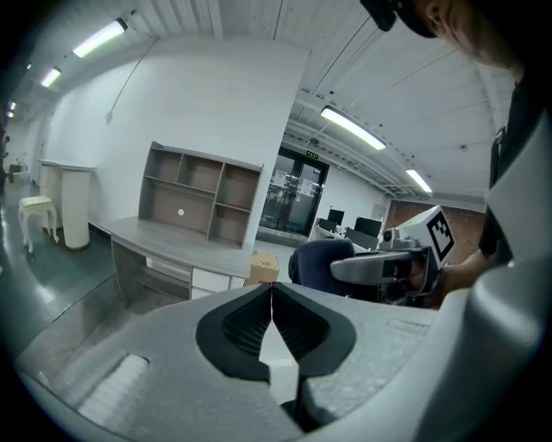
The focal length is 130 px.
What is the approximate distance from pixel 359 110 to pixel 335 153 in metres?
1.82

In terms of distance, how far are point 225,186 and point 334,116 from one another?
1.72 m

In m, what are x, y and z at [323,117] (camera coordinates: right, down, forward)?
(0.919, -1.893, 2.005)

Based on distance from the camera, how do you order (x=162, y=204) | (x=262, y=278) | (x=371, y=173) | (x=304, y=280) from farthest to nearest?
(x=371, y=173), (x=262, y=278), (x=162, y=204), (x=304, y=280)

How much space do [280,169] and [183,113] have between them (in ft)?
9.90

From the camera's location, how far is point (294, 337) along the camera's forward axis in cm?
7.4

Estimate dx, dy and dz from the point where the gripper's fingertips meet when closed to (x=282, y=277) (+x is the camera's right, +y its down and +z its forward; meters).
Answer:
(0.129, 0.896, 1.883)

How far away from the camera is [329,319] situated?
54 mm

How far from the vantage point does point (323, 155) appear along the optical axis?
323.1 centimetres

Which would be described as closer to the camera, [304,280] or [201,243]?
[304,280]

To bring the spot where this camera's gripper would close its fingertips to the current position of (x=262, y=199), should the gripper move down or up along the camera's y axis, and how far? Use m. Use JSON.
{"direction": "up", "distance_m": 0.201}

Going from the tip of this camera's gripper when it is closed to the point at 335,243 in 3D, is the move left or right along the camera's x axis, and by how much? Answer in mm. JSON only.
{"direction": "right", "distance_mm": 66}

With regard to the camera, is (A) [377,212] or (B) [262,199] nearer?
(B) [262,199]

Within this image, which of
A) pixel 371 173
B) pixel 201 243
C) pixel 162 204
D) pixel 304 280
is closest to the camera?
pixel 304 280

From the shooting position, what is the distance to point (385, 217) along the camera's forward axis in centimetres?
429.7

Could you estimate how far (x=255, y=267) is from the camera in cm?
120.7

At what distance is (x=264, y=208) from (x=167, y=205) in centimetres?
289.4

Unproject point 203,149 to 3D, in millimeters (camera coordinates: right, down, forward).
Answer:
(-539, -532, 870)

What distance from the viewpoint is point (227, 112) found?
84.3 cm

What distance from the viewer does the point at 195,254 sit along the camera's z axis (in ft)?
2.15

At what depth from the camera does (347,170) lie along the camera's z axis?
3780mm

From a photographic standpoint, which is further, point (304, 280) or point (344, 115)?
point (344, 115)

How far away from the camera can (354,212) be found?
4.08 m

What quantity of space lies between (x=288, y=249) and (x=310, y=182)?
2.07 m

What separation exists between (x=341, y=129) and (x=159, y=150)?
2.93m

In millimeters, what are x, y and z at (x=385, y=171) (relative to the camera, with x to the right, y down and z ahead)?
(3075, -1312, 2855)

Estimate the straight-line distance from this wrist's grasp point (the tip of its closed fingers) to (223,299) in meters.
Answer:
0.05
